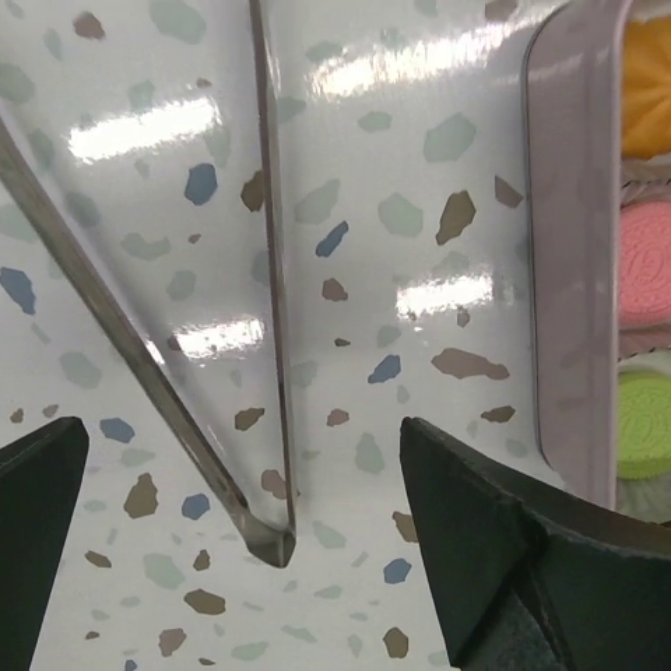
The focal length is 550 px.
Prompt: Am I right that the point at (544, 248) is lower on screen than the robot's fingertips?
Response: no

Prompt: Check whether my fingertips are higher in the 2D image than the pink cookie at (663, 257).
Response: no

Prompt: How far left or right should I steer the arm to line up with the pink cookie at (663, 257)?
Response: right by 14.3cm

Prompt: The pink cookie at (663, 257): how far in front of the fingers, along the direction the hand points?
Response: roughly 6.2cm

